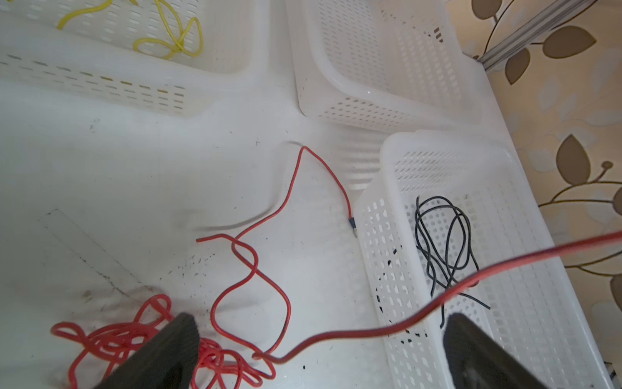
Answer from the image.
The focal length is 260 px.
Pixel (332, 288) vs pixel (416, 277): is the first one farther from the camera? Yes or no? Yes.
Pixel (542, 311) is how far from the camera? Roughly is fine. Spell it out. Thirty-two centimetres.
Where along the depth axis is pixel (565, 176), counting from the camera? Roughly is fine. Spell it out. Fifty-eight centimetres.
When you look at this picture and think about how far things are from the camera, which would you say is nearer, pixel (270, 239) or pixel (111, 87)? Pixel (111, 87).
